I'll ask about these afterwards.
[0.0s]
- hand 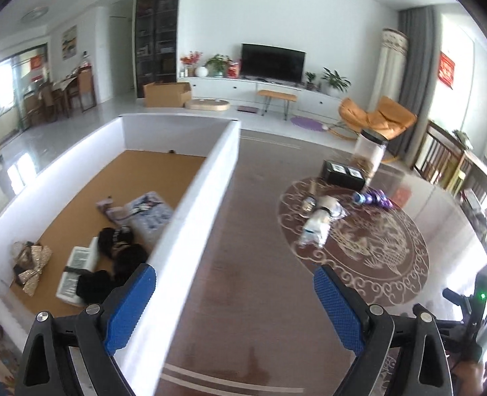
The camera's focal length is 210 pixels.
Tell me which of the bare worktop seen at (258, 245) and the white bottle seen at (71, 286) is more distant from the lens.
the bare worktop

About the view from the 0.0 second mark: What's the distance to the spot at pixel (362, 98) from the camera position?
approx. 94.3 inches

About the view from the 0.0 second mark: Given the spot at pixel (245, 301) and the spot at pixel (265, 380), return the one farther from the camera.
the spot at pixel (245, 301)

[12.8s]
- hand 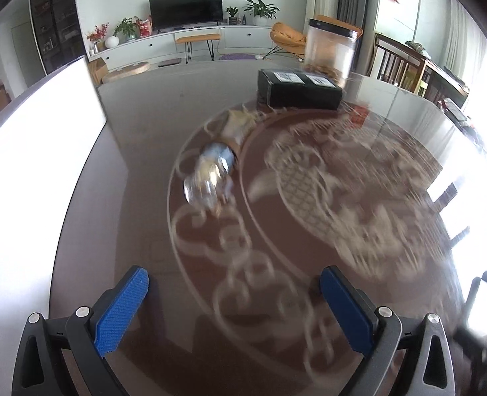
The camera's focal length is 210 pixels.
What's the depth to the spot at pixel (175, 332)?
approx. 3.7 inches

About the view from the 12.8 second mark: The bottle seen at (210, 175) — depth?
approx. 5.3 inches

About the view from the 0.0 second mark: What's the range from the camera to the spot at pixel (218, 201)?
approx. 13.6 inches

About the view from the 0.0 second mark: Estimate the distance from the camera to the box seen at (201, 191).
approx. 8.5 inches

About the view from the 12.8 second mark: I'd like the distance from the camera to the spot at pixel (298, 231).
approx. 5.4 inches

